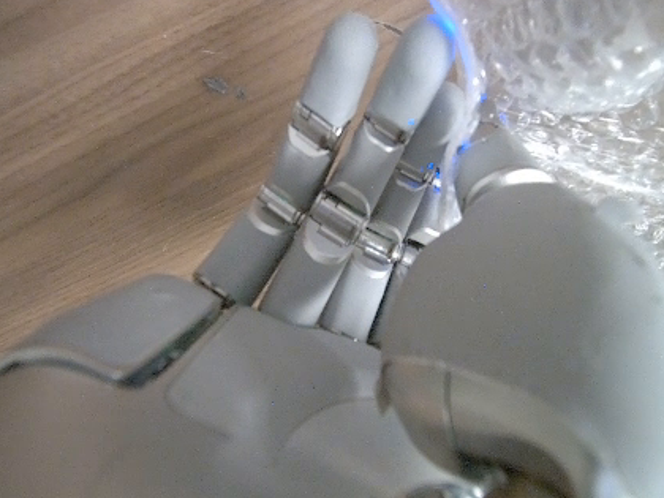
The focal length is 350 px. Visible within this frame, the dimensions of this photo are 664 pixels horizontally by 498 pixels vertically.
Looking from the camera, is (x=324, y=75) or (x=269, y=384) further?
(x=324, y=75)

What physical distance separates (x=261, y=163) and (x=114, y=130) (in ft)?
0.302

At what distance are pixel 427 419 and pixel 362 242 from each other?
0.060m

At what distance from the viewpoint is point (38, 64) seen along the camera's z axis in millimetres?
196

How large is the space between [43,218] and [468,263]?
0.285 m

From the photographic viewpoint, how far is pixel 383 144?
97 millimetres

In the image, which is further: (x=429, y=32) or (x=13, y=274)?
(x=13, y=274)

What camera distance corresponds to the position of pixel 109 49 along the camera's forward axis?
202 mm

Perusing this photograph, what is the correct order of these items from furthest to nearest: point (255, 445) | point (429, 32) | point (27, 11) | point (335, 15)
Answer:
point (335, 15) → point (27, 11) → point (429, 32) → point (255, 445)

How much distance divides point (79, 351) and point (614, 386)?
81 mm

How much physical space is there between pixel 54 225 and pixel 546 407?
301mm

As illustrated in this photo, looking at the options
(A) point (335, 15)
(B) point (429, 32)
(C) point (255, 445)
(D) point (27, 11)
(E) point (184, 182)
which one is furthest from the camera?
(E) point (184, 182)

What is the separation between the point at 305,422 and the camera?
0.199 feet

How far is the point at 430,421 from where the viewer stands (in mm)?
53

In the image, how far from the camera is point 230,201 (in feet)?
0.932

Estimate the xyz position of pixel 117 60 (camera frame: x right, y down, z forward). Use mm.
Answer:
(-118, -97, 206)

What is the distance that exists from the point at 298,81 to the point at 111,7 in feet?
0.341

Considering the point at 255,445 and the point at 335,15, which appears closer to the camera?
the point at 255,445

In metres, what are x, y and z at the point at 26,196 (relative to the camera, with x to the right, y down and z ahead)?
(-0.190, -0.030, 0.236)

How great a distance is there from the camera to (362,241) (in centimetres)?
10.7

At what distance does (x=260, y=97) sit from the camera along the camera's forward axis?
241 mm

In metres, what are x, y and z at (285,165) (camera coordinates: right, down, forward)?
(-0.012, -0.021, 0.098)

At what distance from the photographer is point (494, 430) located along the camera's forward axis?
0.156 feet
